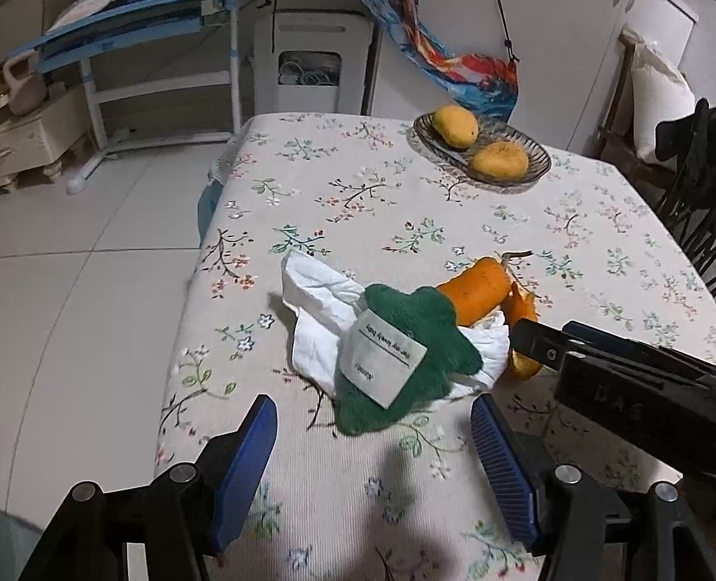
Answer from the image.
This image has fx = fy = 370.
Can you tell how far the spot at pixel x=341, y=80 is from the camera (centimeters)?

It's roughly 101.8 centimeters from the lens.

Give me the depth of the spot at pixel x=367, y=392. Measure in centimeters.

About 14.9 centimeters.

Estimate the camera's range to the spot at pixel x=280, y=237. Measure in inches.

I'd estimate 9.3 inches.

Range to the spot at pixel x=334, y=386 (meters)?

Maybe 0.165 meters.

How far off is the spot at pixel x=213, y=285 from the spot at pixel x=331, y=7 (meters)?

It's about 1.222 meters.

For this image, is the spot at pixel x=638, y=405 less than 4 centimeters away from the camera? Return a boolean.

False

